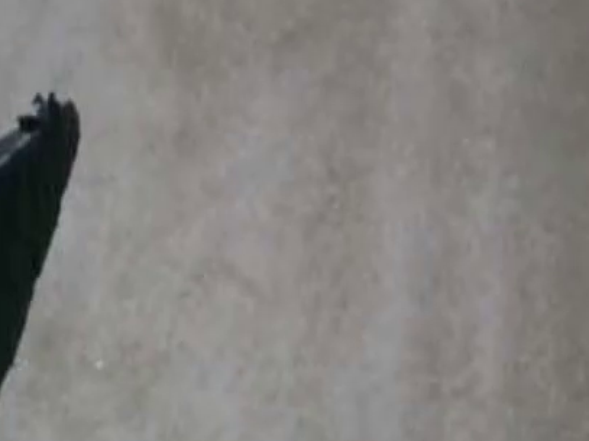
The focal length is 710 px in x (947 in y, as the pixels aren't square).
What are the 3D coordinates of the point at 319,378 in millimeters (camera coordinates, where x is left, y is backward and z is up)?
(-15, -429, -70)

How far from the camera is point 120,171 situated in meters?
0.517

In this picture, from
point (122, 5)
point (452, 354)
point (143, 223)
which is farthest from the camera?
point (122, 5)

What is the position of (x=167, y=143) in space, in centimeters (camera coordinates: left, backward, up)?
(9.4, -52.0, 4.3)

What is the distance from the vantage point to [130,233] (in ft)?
1.618

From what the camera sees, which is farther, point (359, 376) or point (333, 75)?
point (333, 75)

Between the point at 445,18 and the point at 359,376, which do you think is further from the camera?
the point at 445,18

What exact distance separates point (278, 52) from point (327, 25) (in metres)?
0.042

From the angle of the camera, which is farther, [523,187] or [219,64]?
[219,64]

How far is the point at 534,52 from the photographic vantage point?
1.644ft

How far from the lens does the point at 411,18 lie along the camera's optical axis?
20.97 inches

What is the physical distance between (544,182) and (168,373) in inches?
10.15

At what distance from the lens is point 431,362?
42.2cm

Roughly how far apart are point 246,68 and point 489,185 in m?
0.196

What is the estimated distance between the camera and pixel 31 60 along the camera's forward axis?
0.578 meters

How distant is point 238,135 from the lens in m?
0.514

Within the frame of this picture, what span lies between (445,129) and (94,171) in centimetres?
25.5

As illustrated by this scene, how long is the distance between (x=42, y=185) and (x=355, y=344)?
0.339 meters

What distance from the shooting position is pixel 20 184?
102mm

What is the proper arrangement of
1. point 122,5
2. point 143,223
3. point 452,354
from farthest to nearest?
point 122,5, point 143,223, point 452,354

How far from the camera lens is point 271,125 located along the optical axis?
1.682 feet

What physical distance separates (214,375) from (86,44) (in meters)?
0.257

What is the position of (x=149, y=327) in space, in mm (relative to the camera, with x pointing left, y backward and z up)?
(93, -461, -51)
